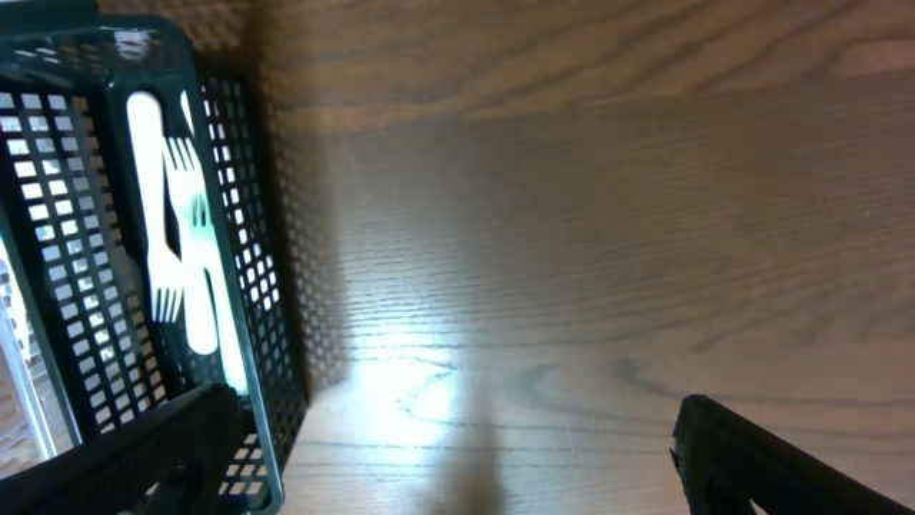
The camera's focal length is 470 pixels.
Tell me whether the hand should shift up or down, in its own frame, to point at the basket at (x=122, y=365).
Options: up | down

down

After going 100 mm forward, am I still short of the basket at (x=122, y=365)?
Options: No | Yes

Yes

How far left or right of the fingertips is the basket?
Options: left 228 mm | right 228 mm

left 228 mm

